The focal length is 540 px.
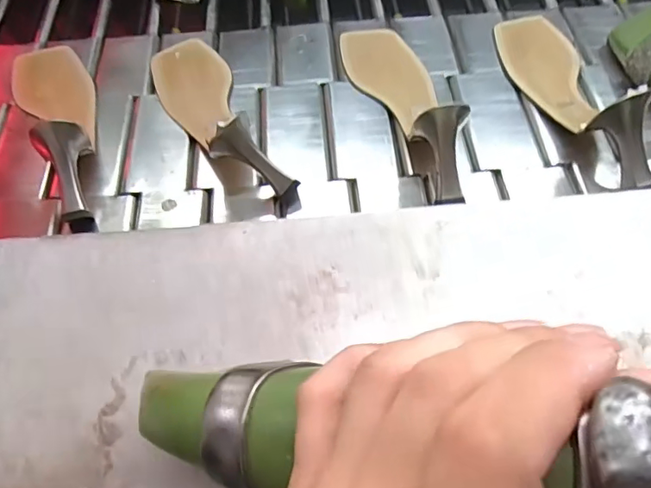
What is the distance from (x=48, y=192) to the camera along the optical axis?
0.472 meters

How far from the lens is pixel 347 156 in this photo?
1.636 feet

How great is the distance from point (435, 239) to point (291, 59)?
0.288 m

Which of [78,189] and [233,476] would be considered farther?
[78,189]

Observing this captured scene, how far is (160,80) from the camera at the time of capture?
546 mm

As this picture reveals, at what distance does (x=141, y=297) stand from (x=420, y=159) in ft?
0.906

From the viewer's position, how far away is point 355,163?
0.495 metres

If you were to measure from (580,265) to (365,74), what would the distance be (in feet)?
0.953

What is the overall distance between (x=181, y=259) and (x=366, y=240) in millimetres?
131

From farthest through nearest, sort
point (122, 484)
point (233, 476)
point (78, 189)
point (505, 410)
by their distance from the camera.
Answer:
point (78, 189) → point (122, 484) → point (233, 476) → point (505, 410)

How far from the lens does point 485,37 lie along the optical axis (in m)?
0.588

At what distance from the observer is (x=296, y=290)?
1.189 feet

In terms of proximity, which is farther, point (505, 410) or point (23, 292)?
point (23, 292)

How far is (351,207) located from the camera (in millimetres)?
468

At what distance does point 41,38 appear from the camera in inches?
22.77

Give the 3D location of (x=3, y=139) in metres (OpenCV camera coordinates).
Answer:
(-0.313, -0.102, 0.506)

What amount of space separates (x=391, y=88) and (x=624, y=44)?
0.774ft

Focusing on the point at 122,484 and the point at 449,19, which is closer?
the point at 122,484

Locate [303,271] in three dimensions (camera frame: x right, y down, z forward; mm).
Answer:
(-15, 19, 370)

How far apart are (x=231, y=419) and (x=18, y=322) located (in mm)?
219

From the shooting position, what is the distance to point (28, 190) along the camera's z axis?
1.592 ft

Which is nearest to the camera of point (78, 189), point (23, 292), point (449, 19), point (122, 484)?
point (122, 484)

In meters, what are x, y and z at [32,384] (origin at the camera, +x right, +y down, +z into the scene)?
(-0.179, 0.086, 0.320)
